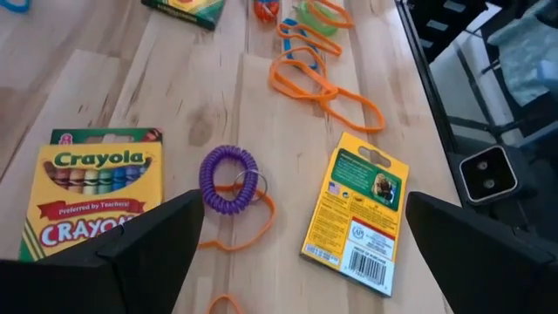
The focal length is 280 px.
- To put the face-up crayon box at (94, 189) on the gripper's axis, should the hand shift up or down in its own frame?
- down
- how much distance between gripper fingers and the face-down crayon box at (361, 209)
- roughly 5 inches
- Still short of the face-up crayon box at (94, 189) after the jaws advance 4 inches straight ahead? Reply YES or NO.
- NO
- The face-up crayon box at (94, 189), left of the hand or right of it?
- left
